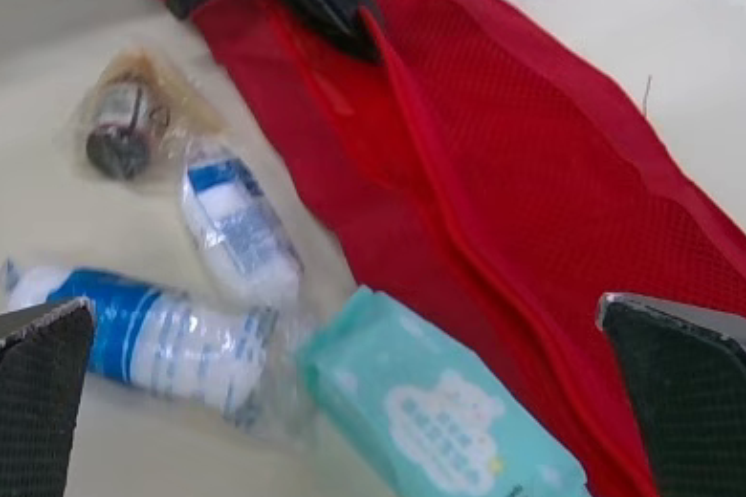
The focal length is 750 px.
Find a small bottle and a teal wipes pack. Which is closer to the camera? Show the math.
Small bottle: at (161, 343), depth ~ 23.3 cm
Teal wipes pack: at (492, 486), depth ~ 21.1 cm
Depths: 21.1 < 23.3
Closer: teal wipes pack
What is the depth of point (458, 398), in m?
0.23
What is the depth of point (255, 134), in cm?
33.1
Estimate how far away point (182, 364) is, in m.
0.23
